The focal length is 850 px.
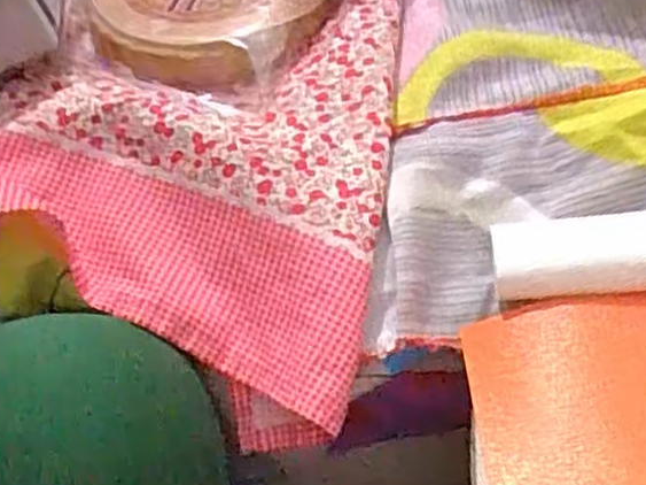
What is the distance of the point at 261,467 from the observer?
364 millimetres

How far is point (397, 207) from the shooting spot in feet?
1.047

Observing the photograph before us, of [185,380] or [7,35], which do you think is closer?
[185,380]

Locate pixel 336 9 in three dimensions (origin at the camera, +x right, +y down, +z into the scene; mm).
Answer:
(6, -103, 385)

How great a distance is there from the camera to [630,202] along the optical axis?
0.320m

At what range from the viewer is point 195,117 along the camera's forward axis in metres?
0.331

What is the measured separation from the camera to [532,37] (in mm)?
374

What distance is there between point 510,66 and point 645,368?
0.484 ft

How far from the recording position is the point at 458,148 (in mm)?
337

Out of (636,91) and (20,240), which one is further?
(636,91)

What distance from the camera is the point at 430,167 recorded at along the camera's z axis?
330 mm

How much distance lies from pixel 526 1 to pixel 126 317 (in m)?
0.232

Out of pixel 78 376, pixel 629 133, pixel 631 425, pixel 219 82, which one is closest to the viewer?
pixel 631 425

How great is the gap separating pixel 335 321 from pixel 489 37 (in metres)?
0.149

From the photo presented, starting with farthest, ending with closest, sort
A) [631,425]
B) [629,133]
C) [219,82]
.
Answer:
[219,82] > [629,133] > [631,425]

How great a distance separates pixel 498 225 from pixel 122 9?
0.674 ft

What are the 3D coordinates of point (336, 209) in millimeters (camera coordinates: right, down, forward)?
(5, -12, 310)

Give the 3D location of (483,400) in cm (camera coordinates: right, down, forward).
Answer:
(5.3, 5.2, 28.1)

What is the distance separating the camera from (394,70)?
0.357 meters

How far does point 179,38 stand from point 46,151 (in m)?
0.084

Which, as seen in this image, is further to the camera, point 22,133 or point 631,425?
point 22,133

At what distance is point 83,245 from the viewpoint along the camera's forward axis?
31.8cm
